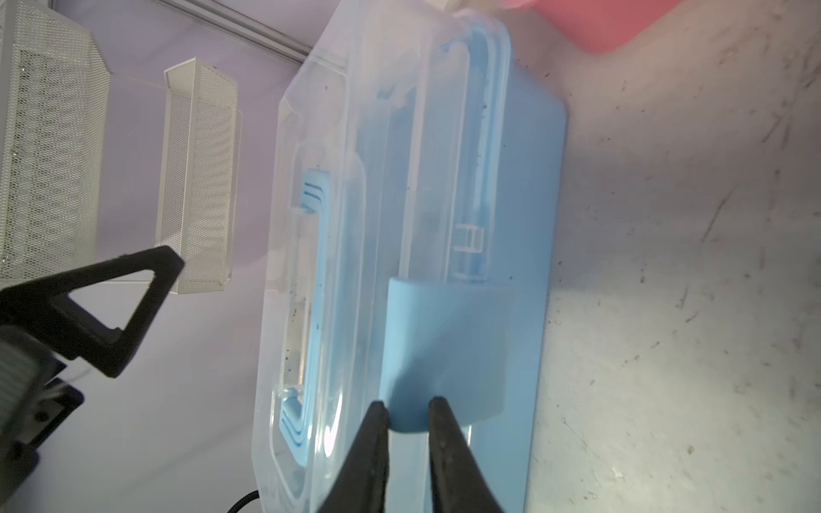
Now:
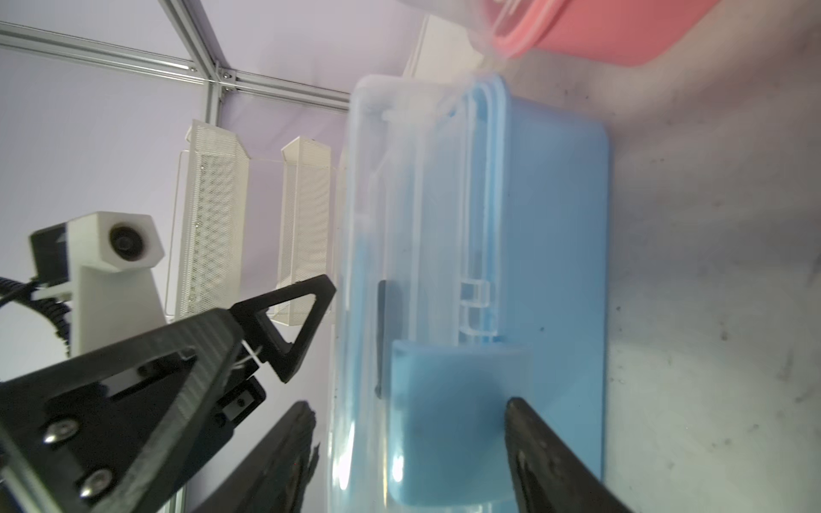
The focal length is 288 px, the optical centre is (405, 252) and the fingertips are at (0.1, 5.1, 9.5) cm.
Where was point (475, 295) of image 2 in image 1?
[469, 241]
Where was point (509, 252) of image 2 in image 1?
[495, 205]
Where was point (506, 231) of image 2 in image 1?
[498, 182]
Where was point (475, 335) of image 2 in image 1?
[464, 278]
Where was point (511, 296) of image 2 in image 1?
[493, 247]
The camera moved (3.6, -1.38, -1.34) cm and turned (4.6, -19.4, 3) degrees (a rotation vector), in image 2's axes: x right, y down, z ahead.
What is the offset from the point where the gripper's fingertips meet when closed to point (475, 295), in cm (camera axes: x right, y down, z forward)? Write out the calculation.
In image 1: (469, 241)
Lens distortion: small
Without the rotation = (469, 241) rotated by (-4.6, 19.4, -3) degrees = (584, 258)
Shift in x = 584 - 475 = 109 px
Pixels from centre = 584 - 405 = 179 px
Depth = (focal length * move right - pixels from centre * move ahead) / shift = (288 * 3.6 - 179 * (-1.34)) / 109 = (1036.8 - (-239.86)) / 109 = 1276.66 / 109 = 11.7 cm
Right of the camera ≈ 2.8 cm
Down from the camera ≈ 1.6 cm
Offset = (right, down, depth) - fingertips = (2.8, 1.6, 11.7) - (0.1, 5.1, 9.5) = (2.7, -3.5, 2.2) cm
Between the fingers? no
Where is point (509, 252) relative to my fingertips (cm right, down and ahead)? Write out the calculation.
In image 1: (495, 205)
Lens distortion: small
Without the rotation = (495, 205) rotated by (-4.6, 19.4, -3) degrees = (615, 214)
Shift in x = 615 - 509 = 106 px
Pixels from centre = 615 - 405 = 210 px
Depth = (focal length * move right - pixels from centre * move ahead) / shift = (288 * 3.6 - 210 * (-1.34)) / 106 = (1036.8 - (-281.4)) / 106 = 1318.2 / 106 = 12.4 cm
Right of the camera = (x - centre x) * depth / focal length = (509 - 405) * 12.4 / 288 = 4.5 cm
Down from the camera = (y - centre y) * depth / focal length = (252 - 252) * 12.4 / 288 = 0.0 cm
Offset = (right, down, depth) - fingertips = (4.5, 0.0, 12.4) - (0.1, 5.1, 9.5) = (4.4, -5.1, 2.9) cm
Between the fingers? no
